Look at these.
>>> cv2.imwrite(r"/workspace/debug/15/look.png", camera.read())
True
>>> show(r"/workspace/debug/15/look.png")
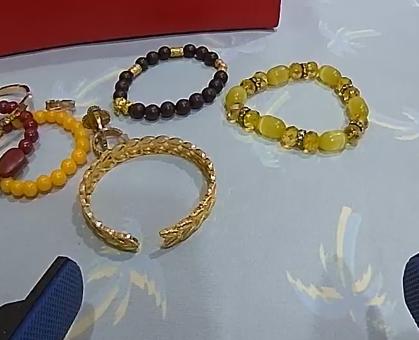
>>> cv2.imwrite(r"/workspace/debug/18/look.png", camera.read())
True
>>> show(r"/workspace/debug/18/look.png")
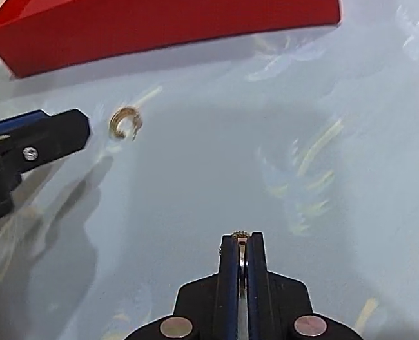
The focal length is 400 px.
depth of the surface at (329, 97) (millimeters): 180
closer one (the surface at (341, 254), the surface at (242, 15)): surface at (341, 254)
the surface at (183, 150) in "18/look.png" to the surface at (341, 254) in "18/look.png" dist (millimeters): 89
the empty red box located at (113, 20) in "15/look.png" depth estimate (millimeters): 244
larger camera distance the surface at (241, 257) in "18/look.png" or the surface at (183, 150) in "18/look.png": surface at (183, 150) in "18/look.png"
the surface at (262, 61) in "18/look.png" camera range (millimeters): 205
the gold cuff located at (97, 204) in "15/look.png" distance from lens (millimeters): 170
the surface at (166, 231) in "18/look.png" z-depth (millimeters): 171
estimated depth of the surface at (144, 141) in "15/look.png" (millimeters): 187
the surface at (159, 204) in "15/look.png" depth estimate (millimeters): 169
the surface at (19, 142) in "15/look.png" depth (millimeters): 184
